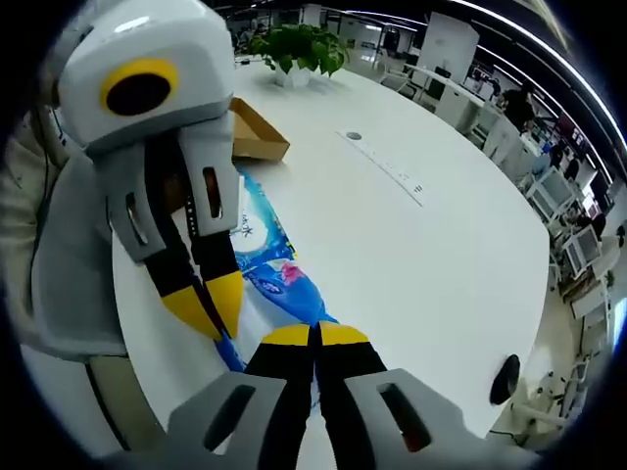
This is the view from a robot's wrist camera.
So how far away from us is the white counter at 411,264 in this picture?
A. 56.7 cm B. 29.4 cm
B
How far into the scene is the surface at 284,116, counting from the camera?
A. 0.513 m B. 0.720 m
A
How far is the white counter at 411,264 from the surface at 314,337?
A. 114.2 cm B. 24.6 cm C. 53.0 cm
B
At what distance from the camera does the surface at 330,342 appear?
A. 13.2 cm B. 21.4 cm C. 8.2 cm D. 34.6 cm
C
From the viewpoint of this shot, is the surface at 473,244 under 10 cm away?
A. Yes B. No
B
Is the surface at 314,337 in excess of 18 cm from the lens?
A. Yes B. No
B
